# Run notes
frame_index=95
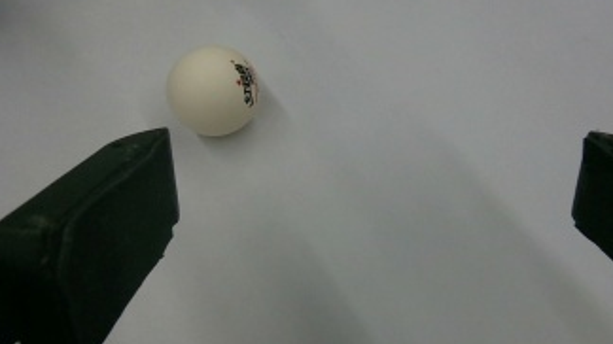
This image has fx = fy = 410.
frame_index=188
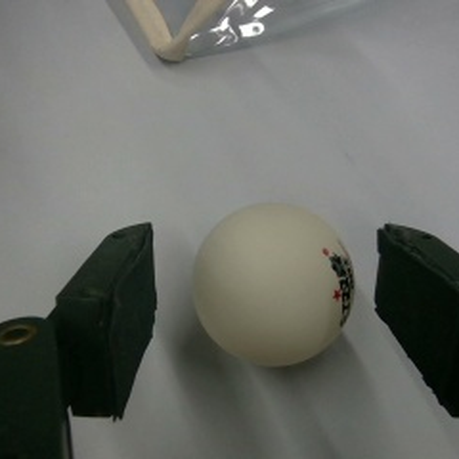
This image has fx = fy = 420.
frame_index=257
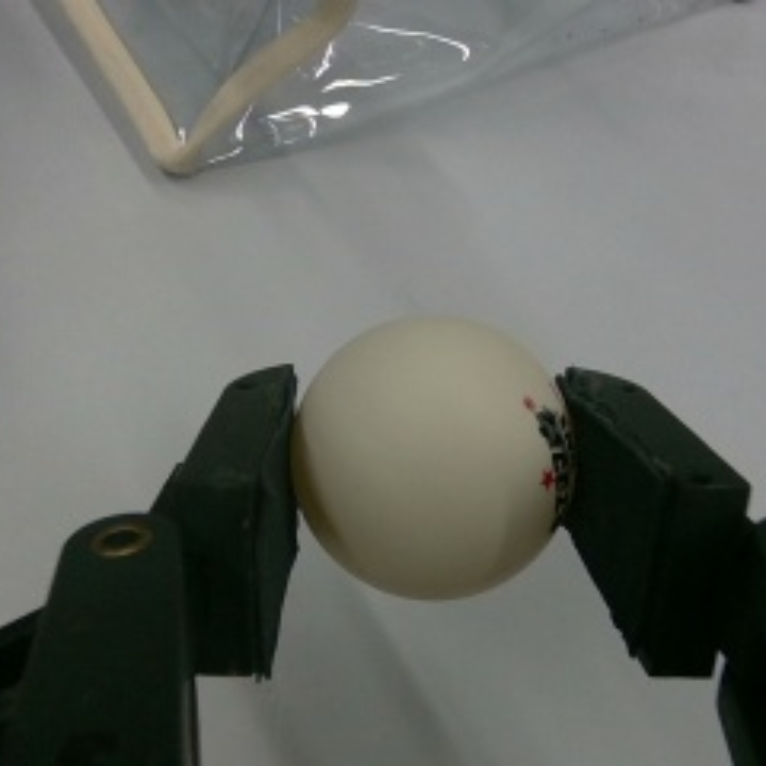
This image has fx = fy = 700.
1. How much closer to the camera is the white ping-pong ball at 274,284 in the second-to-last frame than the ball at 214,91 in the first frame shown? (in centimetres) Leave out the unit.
7.8
